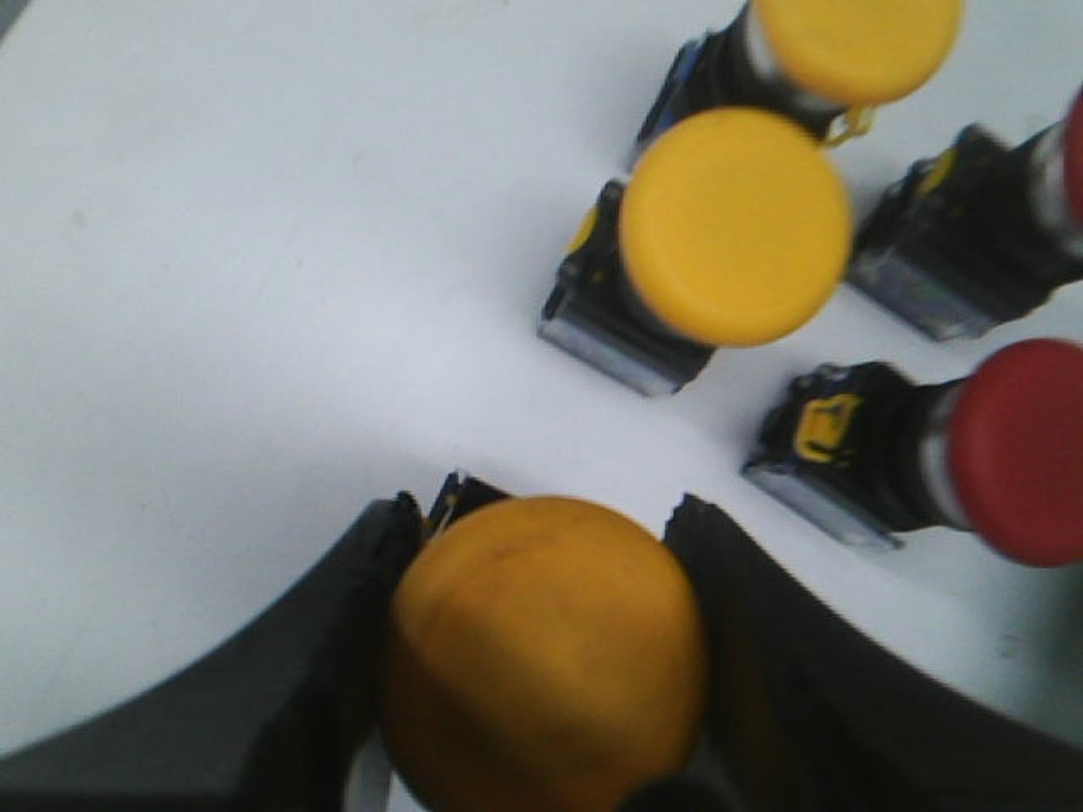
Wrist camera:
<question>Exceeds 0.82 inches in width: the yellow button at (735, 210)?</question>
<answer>Yes.</answer>
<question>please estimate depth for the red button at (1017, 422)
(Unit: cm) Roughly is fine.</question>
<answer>I'd estimate 14 centimeters.</answer>
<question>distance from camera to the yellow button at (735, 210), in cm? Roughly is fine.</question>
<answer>About 13 centimeters from the camera.</answer>
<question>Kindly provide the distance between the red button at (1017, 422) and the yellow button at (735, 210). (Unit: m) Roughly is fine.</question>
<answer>About 0.06 meters.</answer>
